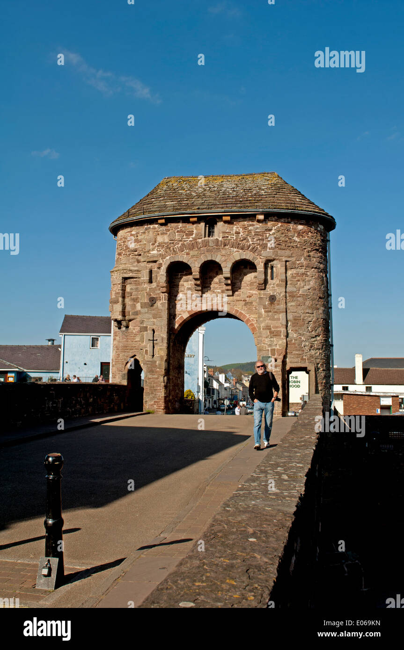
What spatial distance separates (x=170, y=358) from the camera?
21906mm

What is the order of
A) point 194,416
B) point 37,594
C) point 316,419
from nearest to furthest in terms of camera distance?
point 37,594 < point 316,419 < point 194,416

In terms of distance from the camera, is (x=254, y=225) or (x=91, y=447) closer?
(x=91, y=447)

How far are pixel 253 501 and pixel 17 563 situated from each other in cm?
228

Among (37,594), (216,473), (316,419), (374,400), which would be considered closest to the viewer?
(37,594)

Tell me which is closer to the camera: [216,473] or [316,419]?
[216,473]

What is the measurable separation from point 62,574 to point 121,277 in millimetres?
18745

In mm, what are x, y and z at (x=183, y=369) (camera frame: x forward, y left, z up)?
(24109, 869, -2075)

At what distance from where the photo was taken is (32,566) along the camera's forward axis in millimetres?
4457

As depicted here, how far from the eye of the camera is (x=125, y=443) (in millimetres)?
11875

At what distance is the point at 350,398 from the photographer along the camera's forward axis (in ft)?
147

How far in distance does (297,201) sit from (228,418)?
950 cm

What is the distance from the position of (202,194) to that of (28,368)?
118 feet

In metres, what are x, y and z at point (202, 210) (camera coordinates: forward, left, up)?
(21.20, 0.00, 4.67)

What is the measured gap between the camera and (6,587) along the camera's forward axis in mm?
3980

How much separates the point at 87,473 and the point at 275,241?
1464cm

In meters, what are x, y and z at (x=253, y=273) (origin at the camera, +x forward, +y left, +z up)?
(21.31, -2.11, 2.10)

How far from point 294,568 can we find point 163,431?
10.8 m

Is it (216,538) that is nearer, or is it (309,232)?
(216,538)

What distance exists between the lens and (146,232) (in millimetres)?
22328

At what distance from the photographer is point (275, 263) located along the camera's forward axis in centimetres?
2091

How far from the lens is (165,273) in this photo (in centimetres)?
2156

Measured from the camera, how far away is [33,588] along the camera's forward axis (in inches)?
157
